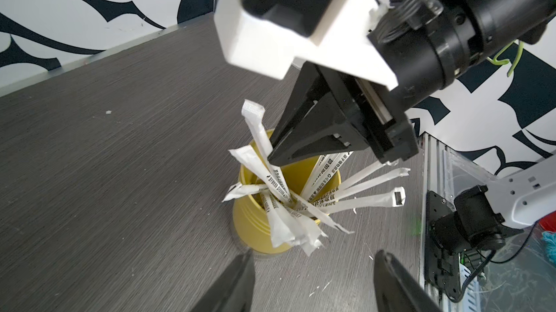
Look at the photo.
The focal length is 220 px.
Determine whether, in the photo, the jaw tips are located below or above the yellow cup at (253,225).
Below.
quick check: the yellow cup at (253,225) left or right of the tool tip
Left.
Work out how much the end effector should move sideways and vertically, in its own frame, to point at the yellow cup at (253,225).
Left by 0.062 m / down by 0.098 m.
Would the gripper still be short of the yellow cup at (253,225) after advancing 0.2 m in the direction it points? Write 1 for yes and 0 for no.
0
